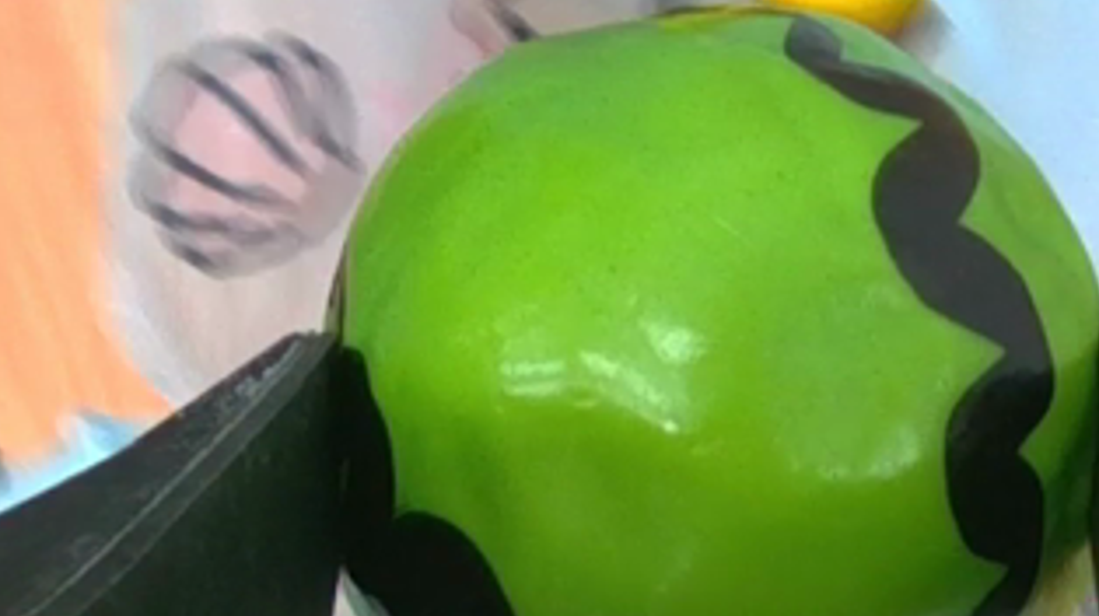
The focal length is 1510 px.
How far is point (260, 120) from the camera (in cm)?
32.9
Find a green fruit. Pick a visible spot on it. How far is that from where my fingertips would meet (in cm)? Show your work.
Where the fingertips would meet: pixel (703, 378), depth ≈ 14.9 cm
Green fruit: pixel (642, 250), depth ≈ 12.5 cm
Forward = object depth − fingertip depth = 12.5 − 14.9 = -2.4 cm
Right of the fingertips ≈ -0.5 cm
Down from the fingertips ≈ -1.3 cm
Distance = √(forward² + right² + down²) = √((-2.4)² + (-0.5)² + (-1.3)²) = 2.8 cm
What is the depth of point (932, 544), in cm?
12.3
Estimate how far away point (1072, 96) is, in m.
0.275
